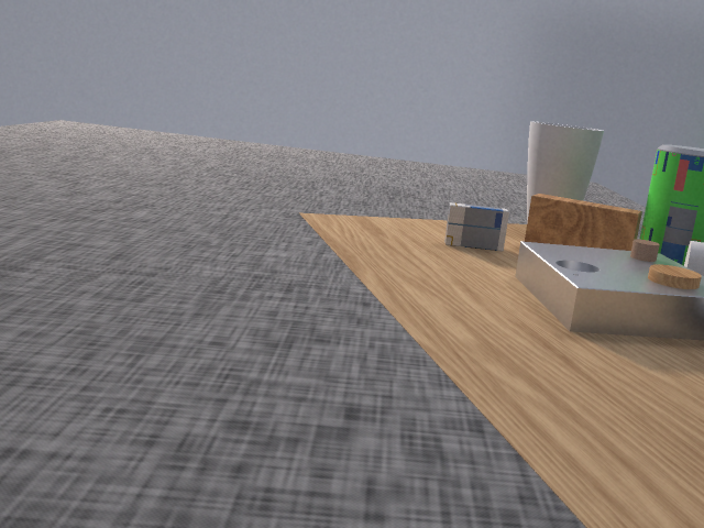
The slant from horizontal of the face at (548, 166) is 83°.
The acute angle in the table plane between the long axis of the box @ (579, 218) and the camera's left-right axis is 30°.
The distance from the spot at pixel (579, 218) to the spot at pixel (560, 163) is 11.4 cm.
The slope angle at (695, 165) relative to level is 90°.
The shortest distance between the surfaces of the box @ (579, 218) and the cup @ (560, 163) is 7.2 cm.
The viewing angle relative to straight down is 75°.
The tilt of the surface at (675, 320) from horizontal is 90°.
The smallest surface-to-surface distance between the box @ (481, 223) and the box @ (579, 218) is 3.1 cm.
